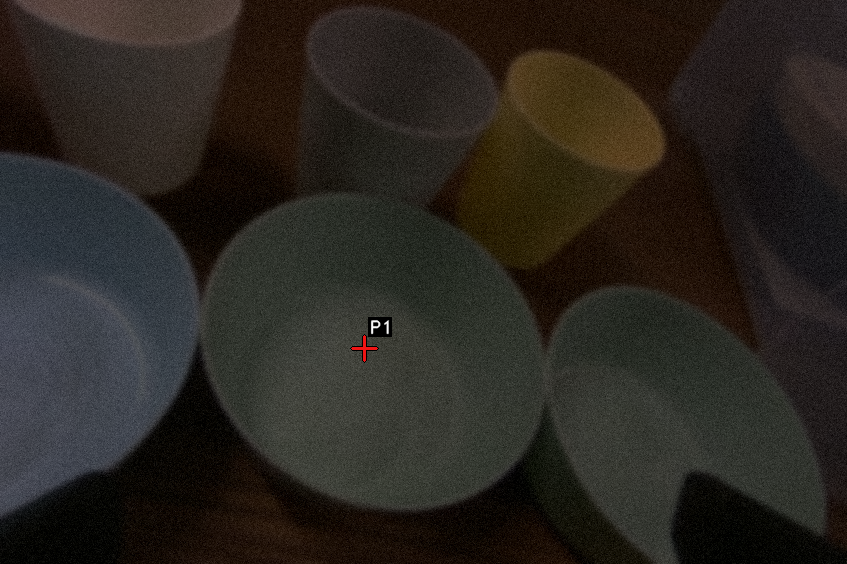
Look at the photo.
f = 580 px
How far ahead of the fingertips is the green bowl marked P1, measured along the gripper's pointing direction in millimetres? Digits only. 134
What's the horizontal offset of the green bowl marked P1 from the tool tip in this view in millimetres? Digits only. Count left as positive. 15
